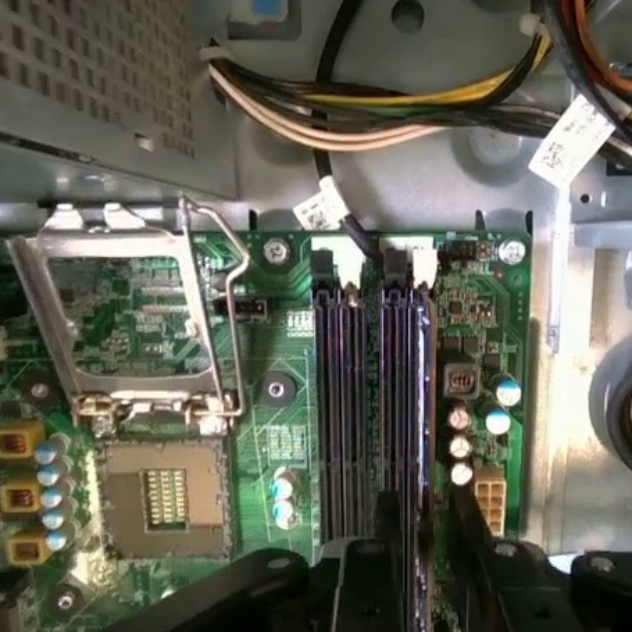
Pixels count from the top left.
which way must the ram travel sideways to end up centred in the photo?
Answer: left
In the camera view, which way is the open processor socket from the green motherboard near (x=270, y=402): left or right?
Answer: left
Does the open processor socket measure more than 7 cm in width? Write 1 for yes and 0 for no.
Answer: 0
